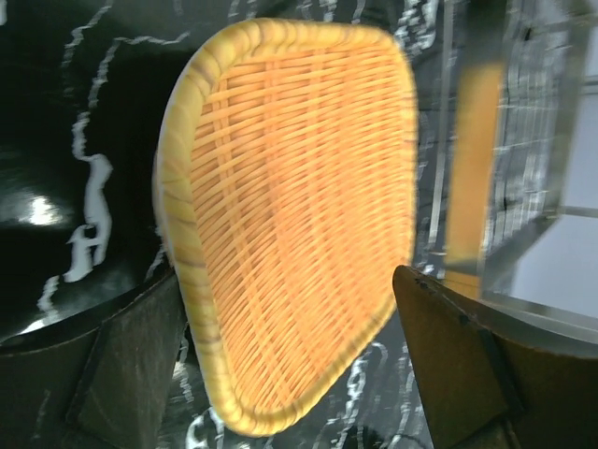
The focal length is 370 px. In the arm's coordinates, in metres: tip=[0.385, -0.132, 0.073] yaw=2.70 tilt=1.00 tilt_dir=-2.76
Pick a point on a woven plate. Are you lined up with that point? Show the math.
Woven plate: at (285, 173)
Going straight down, the gripper lands at: (243, 258)
Gap right in the image ≈ 0.032 m
Gap up in the image ≈ 0.038 m
Image right, in the arm's axes = (cos(yaw), sin(yaw)) = (cos(2.70), sin(2.70)) = (-0.904, 0.427)
Image up, in the arm's axes = (-sin(yaw), cos(yaw)) = (-0.427, -0.904)
Move = gap right · image right + gap up · image up = 0.032 · (-0.904, 0.427) + 0.038 · (-0.427, -0.904) = (-0.045, -0.021) m
New position = tip + move = (0.385, -0.132) + (-0.045, -0.021) = (0.340, -0.153) m
Length of the move = √((-0.045)² + (-0.021)²) = 0.050 m
Lined up (within 0.02 m)? 0.050 ≥ 0.02, so no
